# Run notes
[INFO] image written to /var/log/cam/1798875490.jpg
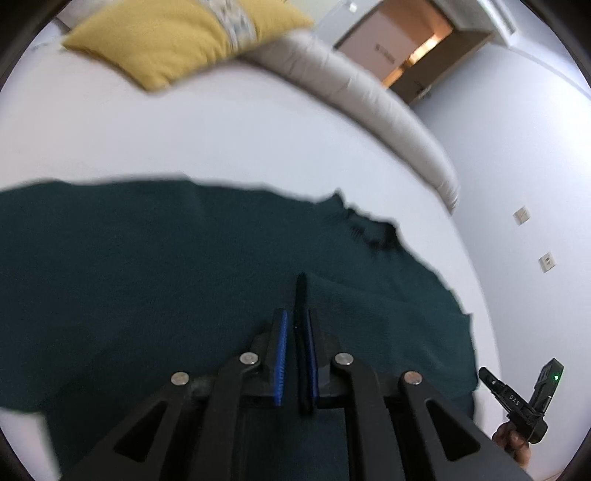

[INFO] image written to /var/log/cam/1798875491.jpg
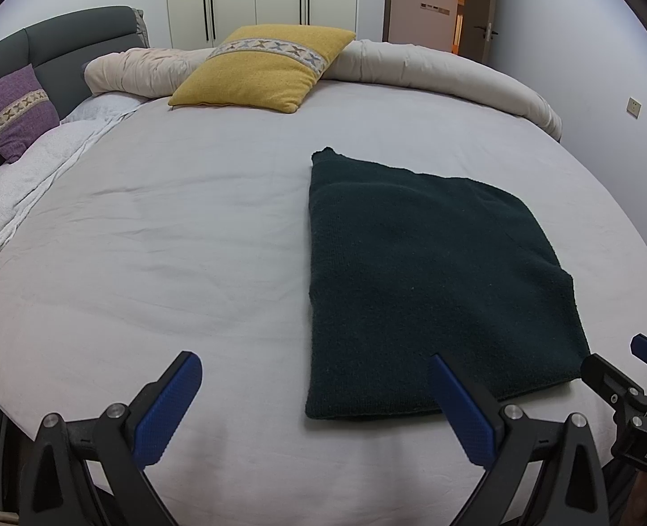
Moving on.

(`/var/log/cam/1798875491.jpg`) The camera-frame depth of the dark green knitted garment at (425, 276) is 18 cm.
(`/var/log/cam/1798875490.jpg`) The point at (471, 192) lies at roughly 111 cm from the camera.
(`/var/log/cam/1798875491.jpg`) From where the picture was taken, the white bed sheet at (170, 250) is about 25 cm away.
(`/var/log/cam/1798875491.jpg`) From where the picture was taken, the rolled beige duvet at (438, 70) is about 65 cm away.
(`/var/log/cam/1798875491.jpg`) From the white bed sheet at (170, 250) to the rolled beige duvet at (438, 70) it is 88 cm.
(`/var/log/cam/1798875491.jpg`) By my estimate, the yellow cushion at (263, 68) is 52 cm from the camera.
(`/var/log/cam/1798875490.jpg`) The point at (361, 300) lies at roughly 17 cm from the camera.
